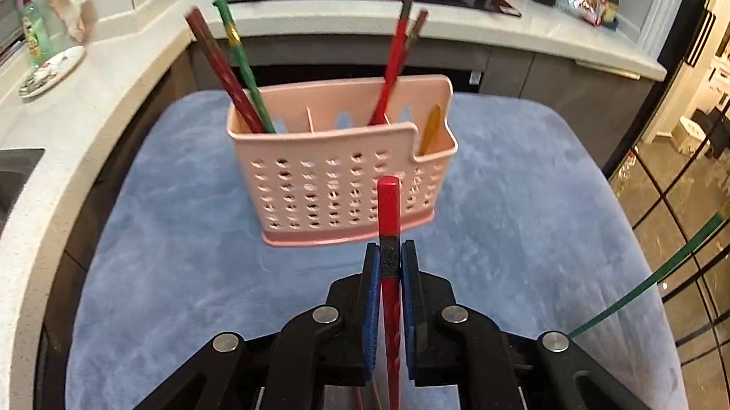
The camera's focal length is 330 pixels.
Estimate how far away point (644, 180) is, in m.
1.456
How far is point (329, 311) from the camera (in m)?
0.081
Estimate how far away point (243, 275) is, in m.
0.278
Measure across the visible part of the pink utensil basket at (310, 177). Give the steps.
True size ≈ 17.7 cm
Opposite edges: (242, 169), (456, 151)
Size in pixels = √((456 − 242)² + (169 − 151)²) = 215 px
